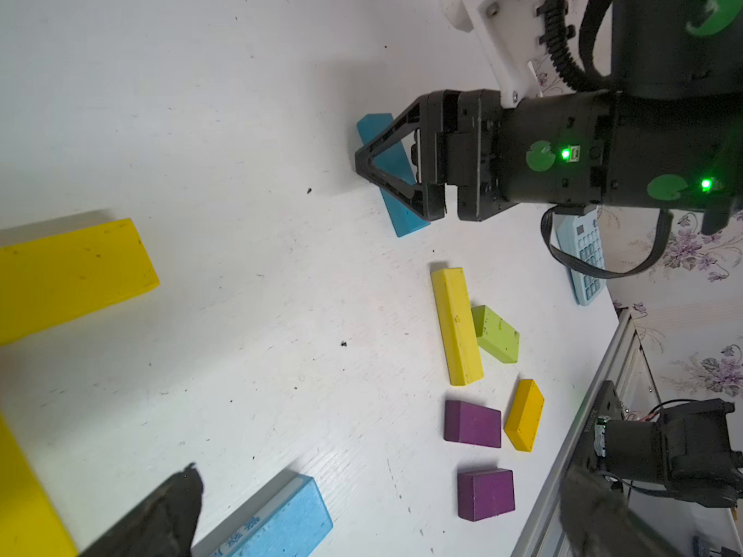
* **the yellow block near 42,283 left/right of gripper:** Left.
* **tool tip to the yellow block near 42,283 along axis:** 5.8 cm.
